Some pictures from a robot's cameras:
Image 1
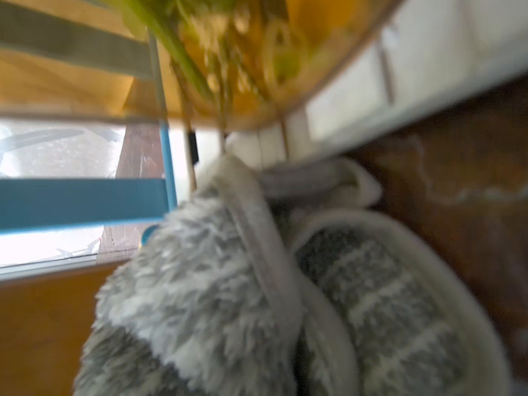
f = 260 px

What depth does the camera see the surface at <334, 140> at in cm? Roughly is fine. 6 centimetres.
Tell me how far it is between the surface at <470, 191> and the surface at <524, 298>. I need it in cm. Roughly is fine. 2 centimetres.
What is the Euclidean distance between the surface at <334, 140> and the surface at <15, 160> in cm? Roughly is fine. 48 centimetres.
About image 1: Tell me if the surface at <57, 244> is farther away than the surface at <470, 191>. Yes.
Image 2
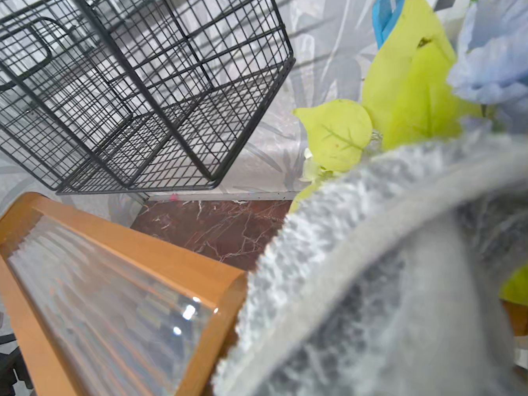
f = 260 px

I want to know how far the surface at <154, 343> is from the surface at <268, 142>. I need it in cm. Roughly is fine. 41 centimetres.
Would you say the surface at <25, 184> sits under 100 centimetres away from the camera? Yes.
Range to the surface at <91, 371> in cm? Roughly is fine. 14 centimetres.
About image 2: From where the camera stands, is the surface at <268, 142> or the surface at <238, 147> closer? The surface at <238, 147>.
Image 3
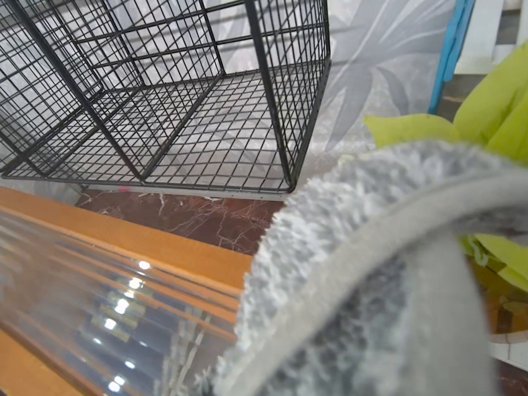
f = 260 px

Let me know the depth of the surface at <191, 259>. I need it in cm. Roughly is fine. 15 centimetres.
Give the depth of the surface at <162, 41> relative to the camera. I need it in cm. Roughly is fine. 34 centimetres.
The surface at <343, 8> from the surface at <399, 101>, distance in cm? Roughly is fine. 13 centimetres.
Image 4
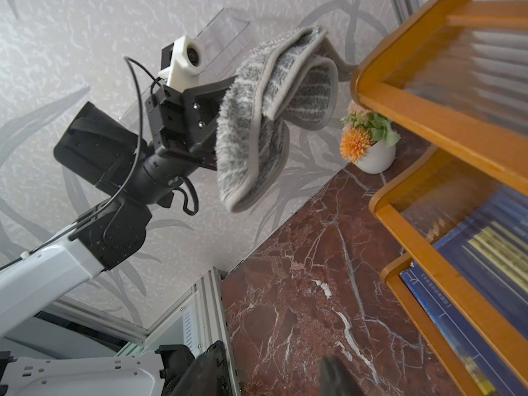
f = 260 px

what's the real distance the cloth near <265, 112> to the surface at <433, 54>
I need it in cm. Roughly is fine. 14 centimetres.
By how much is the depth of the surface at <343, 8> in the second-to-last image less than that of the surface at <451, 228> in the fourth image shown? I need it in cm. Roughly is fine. 5 centimetres.
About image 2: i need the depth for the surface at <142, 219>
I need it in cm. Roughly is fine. 83 centimetres.
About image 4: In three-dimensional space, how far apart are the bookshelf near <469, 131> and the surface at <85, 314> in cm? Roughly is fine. 84 centimetres.
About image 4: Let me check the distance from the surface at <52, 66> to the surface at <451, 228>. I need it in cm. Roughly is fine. 67 centimetres.
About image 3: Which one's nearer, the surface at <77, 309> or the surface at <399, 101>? The surface at <77, 309>.
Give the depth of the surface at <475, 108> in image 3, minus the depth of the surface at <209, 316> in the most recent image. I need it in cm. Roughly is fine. -49 centimetres.
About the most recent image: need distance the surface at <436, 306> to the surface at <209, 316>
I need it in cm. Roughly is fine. 50 centimetres.
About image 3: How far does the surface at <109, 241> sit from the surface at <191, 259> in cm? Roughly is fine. 7 centimetres.
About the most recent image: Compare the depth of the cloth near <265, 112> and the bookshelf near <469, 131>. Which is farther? The cloth.
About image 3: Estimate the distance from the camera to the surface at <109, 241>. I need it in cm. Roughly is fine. 18 centimetres.
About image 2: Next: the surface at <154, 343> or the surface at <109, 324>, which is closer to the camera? The surface at <154, 343>.
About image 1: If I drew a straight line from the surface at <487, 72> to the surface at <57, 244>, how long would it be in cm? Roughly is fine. 84 centimetres.
